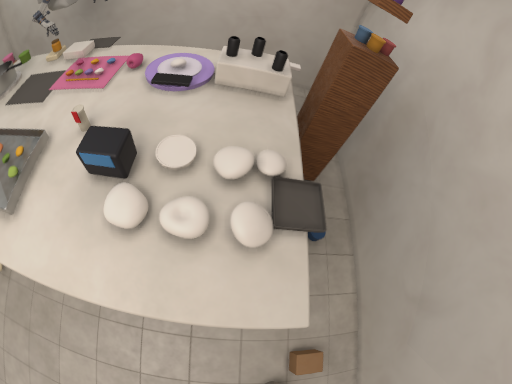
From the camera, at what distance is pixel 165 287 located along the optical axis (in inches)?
22.67

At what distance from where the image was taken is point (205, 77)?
103.0 cm

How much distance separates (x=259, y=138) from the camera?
928 mm

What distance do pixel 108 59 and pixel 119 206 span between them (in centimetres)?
110.0

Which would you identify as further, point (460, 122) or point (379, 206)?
point (379, 206)

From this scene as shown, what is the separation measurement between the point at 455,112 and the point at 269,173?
3.416 ft

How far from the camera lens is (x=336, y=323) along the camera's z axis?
4.263 ft

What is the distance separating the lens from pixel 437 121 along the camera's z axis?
2.978 ft

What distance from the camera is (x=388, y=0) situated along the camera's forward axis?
1.950 ft

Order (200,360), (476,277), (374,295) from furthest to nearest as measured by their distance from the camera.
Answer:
(374,295)
(200,360)
(476,277)

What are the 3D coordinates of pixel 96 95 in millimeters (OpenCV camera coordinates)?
(-816, -494, 865)

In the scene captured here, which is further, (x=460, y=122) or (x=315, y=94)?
(x=315, y=94)

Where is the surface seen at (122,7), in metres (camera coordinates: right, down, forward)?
(-1.413, -1.953, 1.486)

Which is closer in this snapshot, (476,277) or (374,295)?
(476,277)

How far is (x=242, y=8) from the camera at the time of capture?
1.671 m

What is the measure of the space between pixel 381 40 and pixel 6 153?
1.885 metres

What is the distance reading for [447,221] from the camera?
2.667 ft

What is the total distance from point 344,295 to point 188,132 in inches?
57.36

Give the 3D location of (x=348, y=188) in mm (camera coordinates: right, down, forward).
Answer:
(795, -30, 1811)

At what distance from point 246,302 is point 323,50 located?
2.484m

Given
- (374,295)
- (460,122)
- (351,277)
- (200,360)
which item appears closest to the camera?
(460,122)

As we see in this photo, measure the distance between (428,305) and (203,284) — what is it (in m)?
1.104

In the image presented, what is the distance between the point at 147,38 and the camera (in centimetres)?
188.4
